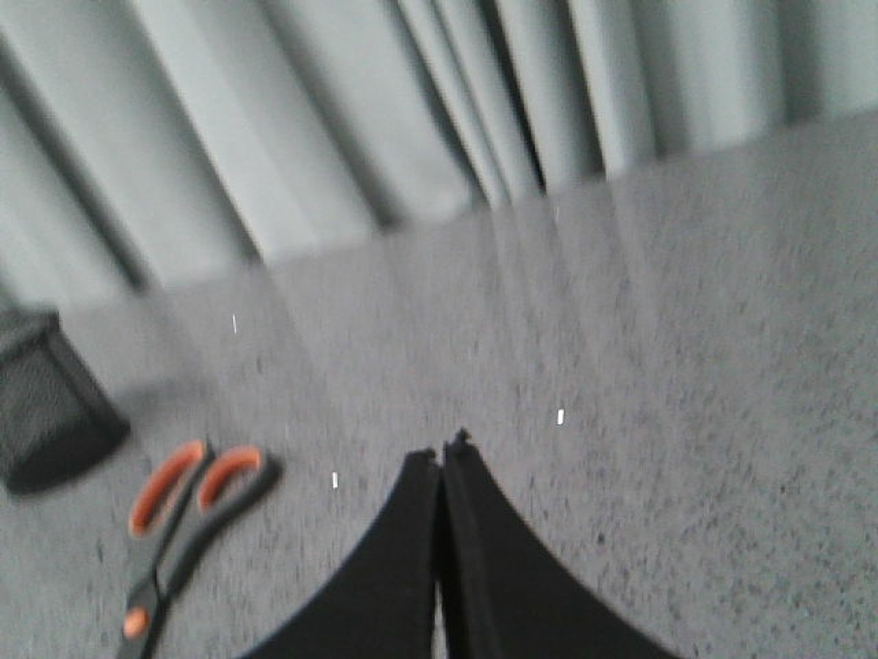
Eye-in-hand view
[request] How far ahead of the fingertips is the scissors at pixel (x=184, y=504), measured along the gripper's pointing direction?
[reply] The scissors at pixel (x=184, y=504) is 20.5 cm ahead.
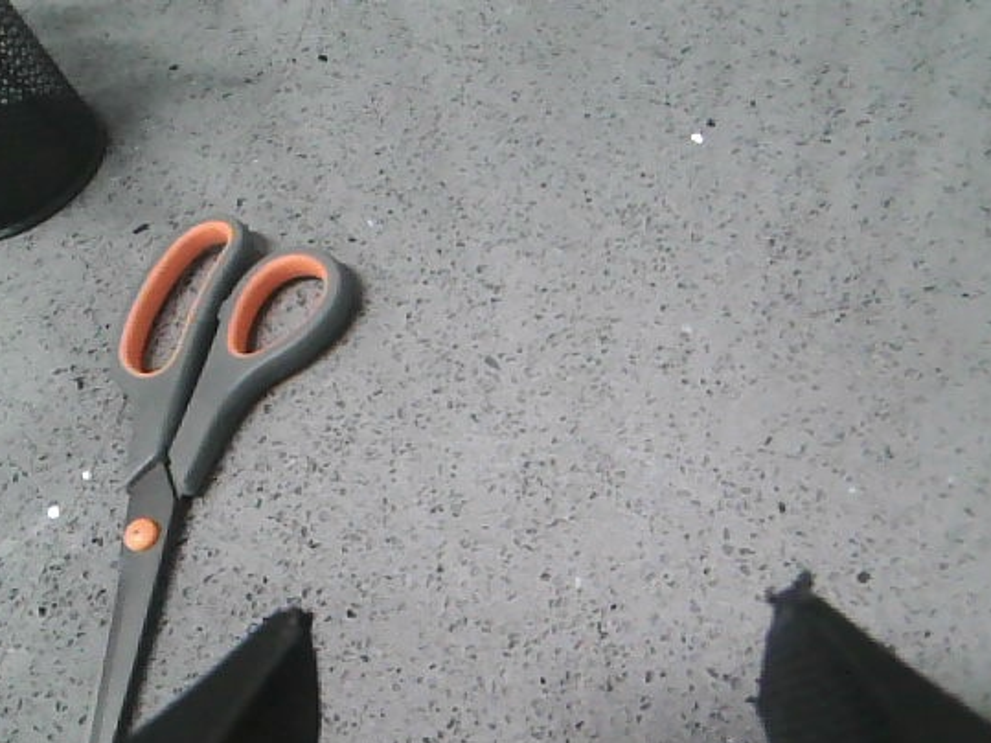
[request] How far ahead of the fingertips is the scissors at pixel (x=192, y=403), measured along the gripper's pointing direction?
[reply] The scissors at pixel (x=192, y=403) is 17.5 cm ahead.
